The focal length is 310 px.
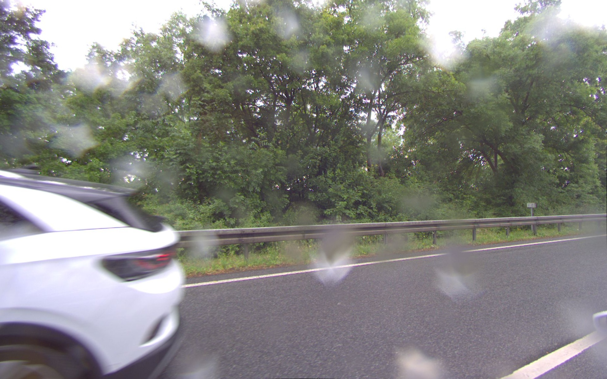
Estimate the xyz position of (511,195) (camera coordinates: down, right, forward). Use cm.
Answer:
(20, 1153, 1748)

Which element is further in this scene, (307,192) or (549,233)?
(549,233)

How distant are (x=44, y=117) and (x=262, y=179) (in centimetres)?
659

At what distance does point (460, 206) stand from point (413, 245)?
5579 mm

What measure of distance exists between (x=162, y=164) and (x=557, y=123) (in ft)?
64.2

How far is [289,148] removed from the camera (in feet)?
38.8

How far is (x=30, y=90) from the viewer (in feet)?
32.5

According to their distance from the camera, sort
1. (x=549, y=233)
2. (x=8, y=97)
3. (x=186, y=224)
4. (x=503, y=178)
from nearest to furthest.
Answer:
1. (x=186, y=224)
2. (x=8, y=97)
3. (x=549, y=233)
4. (x=503, y=178)

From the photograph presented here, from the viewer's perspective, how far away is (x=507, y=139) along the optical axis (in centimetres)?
1572

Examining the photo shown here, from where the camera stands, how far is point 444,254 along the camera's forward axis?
7.44m

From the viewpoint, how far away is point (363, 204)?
1176 centimetres

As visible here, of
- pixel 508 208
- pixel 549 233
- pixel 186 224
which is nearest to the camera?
pixel 186 224

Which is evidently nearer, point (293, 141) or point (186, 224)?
point (186, 224)

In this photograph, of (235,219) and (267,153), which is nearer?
(235,219)

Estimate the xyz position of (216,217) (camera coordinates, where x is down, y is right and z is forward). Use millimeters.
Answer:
(173, -631, 2207)

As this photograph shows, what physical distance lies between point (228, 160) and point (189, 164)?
1078mm

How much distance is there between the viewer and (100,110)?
15.2m

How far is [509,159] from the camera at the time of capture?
1757 centimetres

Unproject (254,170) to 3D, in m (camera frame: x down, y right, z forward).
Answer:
(-0.60, -1.50, 9.14)

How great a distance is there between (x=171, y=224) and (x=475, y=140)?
1995 centimetres

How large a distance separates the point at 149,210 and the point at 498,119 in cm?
1486

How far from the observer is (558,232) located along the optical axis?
12.4m

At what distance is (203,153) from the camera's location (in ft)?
33.2
